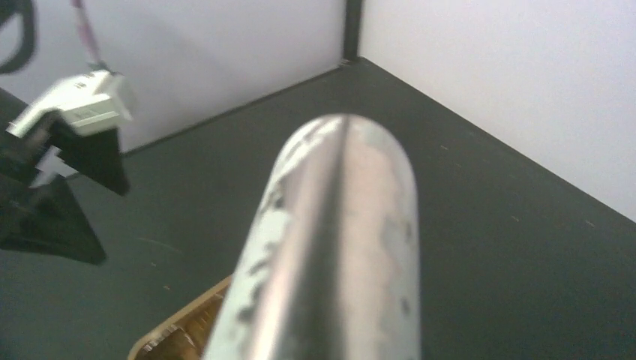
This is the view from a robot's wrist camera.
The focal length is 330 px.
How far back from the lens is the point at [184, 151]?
Estimated at 0.515 meters.
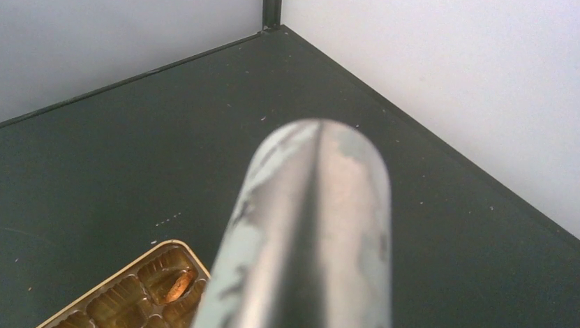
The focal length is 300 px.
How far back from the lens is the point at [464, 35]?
Estimated at 0.384 meters.
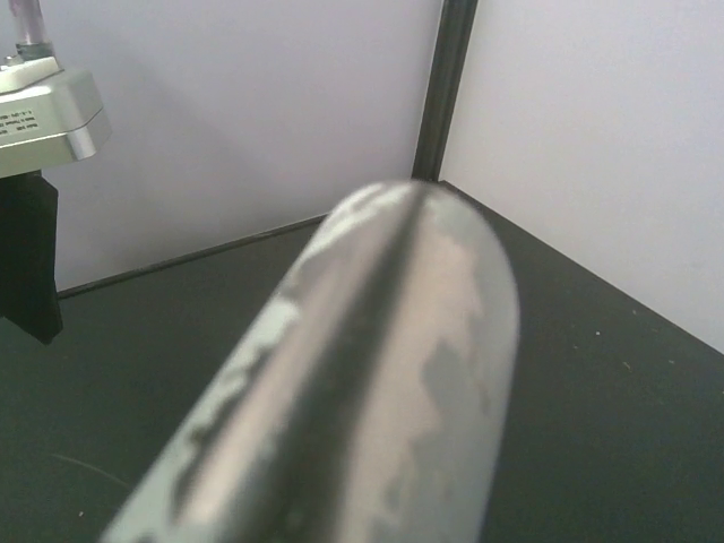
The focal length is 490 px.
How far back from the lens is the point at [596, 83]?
Estimated at 0.505 meters.
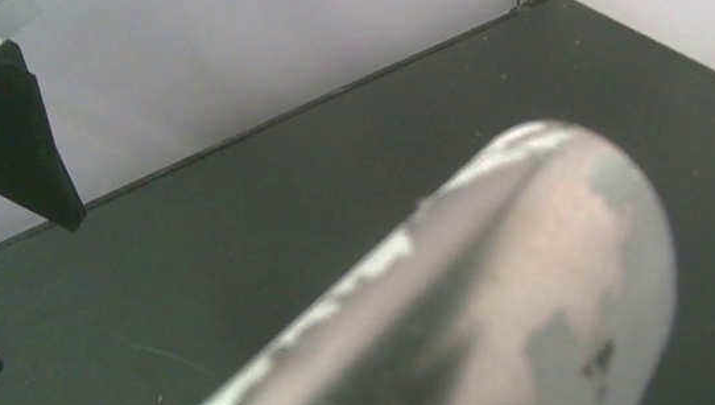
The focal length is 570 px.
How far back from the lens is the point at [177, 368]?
Estimated at 0.386 meters.
